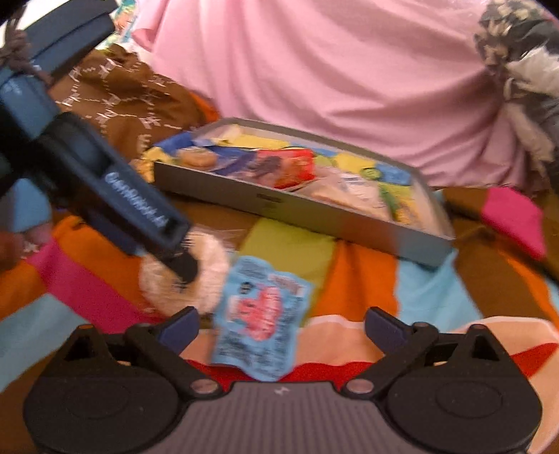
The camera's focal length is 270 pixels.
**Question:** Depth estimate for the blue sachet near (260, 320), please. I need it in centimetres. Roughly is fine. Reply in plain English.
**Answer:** The depth of the blue sachet near (260, 320) is 17 centimetres.

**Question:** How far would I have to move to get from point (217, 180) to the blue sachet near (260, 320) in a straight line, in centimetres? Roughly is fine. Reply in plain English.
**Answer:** The direct distance between point (217, 180) and the blue sachet near (260, 320) works out to 14 centimetres.

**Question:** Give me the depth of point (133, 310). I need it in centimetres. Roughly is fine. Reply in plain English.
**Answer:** The camera sees point (133, 310) at a depth of 17 centimetres.

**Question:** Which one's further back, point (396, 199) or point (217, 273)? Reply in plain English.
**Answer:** Between point (217, 273) and point (396, 199), the one that lies farther from the camera is point (396, 199).

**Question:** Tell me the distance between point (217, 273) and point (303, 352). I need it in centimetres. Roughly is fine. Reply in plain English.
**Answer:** Measured point to point, point (217, 273) and point (303, 352) are 8 centimetres apart.

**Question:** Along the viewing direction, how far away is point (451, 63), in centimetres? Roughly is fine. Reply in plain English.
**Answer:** Looking through the camera, point (451, 63) is about 38 centimetres away.

